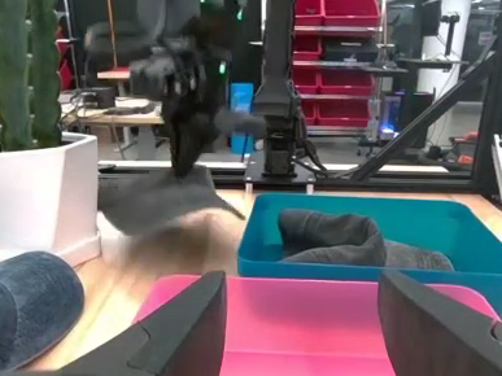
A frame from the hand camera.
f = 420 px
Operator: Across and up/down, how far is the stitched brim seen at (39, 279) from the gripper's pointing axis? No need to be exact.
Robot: It's 9 in left and 5 in down in the gripper's frame.
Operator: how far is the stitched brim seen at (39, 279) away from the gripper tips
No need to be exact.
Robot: About 14 in straight-line.
